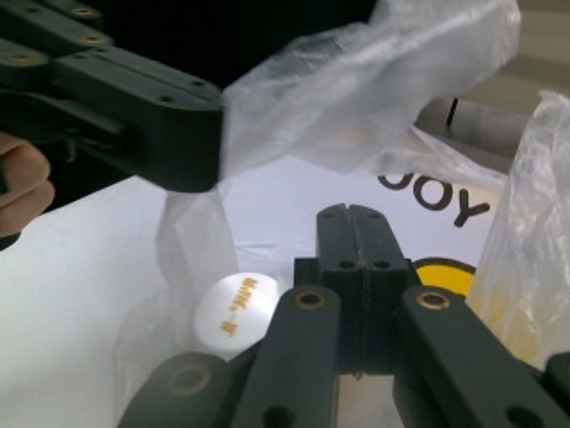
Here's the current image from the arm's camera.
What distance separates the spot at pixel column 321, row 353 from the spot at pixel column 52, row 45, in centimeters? 11 cm
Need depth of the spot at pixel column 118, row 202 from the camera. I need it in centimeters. 49 cm
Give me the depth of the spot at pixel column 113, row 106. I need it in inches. 4 in
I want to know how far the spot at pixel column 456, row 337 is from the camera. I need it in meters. 0.06 m
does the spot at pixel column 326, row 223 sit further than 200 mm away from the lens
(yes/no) no
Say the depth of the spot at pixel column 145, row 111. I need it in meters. 0.09 m
